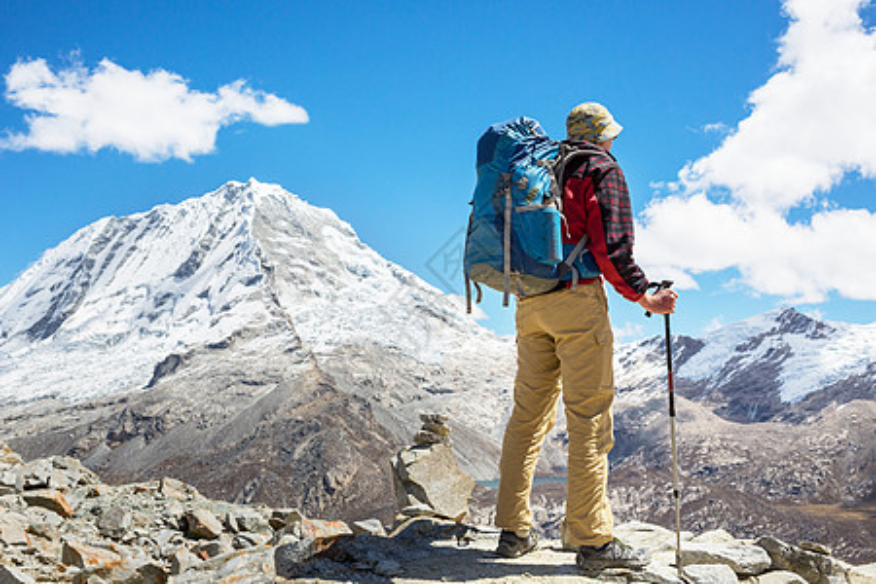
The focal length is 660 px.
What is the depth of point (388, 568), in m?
4.018
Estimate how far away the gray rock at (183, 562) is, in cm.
488.3
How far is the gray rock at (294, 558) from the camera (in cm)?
395.3
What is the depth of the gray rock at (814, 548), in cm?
555.3
